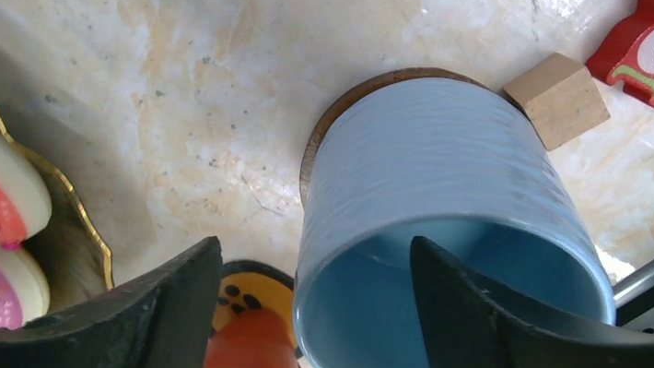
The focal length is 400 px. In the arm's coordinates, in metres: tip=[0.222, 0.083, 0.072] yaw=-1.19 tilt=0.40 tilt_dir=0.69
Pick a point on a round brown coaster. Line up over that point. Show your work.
Round brown coaster: pixel (391, 77)
Spot straight below the gripper: (316, 244)
Offset right in the image ≈ 0.024 m
Offset up in the image ≈ 0.050 m
Image right, in the arm's axes = (cos(yaw), sin(yaw)) = (cos(-1.19), sin(-1.19)) = (0.372, -0.928)
Image up, in the arm's axes = (-sin(yaw), cos(yaw)) = (0.928, 0.372)
Move = offset right * image right + offset up * image up = 0.024 * (0.372, -0.928) + 0.050 * (0.928, 0.372) = (0.055, -0.004) m
New position = tip + move = (0.222, 0.083) + (0.055, -0.004) = (0.277, 0.079) m
Distance to move = sqrt(0.055^2 + (-0.004)^2) = 0.055 m
Lined up before the move (within 0.02 m)? 0.055 >= 0.02, so no
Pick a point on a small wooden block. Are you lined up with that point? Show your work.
Small wooden block: pixel (555, 94)
Spot straight below the gripper: (316, 244)
Offset right in the image ≈ 0.087 m
Offset up in the image ≈ 0.049 m
Image right, in the arm's axes = (cos(yaw), sin(yaw)) = (cos(-1.19), sin(-1.19)) = (0.372, -0.928)
Image up, in the arm's axes = (-sin(yaw), cos(yaw)) = (0.928, 0.372)
Move = offset right * image right + offset up * image up = 0.087 * (0.372, -0.928) + 0.049 * (0.928, 0.372) = (0.078, -0.063) m
New position = tip + move = (0.222, 0.083) + (0.078, -0.063) = (0.300, 0.020) m
Distance to move = sqrt(0.078^2 + (-0.063)^2) = 0.100 m
Lined up (within 0.02 m)? 0.100 >= 0.02, so no
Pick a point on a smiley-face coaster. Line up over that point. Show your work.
Smiley-face coaster: pixel (257, 287)
Spot straight below the gripper: (316, 244)
Offset right in the image ≈ -0.046 m
Offset up in the image ≈ -0.080 m
Image right, in the arm's axes = (cos(yaw), sin(yaw)) = (cos(-1.19), sin(-1.19)) = (0.372, -0.928)
Image up, in the arm's axes = (-sin(yaw), cos(yaw)) = (0.928, 0.372)
Move = offset right * image right + offset up * image up = -0.046 * (0.372, -0.928) + (-0.080) * (0.928, 0.372) = (-0.091, 0.013) m
New position = tip + move = (0.222, 0.083) + (-0.091, 0.013) = (0.131, 0.096) m
Distance to move = sqrt((-0.091)^2 + 0.013^2) = 0.092 m
Lined up before the move (within 0.02 m)? 0.092 >= 0.02, so no
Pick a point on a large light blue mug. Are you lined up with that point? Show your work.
Large light blue mug: pixel (434, 170)
Spot straight below the gripper: (316, 244)
Offset right in the image ≈ 0.036 m
Offset up in the image ≈ 0.039 m
Image right, in the arm's axes = (cos(yaw), sin(yaw)) = (cos(-1.19), sin(-1.19)) = (0.372, -0.928)
Image up, in the arm's axes = (-sin(yaw), cos(yaw)) = (0.928, 0.372)
Move = offset right * image right + offset up * image up = 0.036 * (0.372, -0.928) + 0.039 * (0.928, 0.372) = (0.050, -0.019) m
New position = tip + move = (0.222, 0.083) + (0.050, -0.019) = (0.272, 0.064) m
Distance to move = sqrt(0.050^2 + (-0.019)^2) = 0.053 m
Lined up (within 0.02 m)? 0.053 >= 0.02, so no
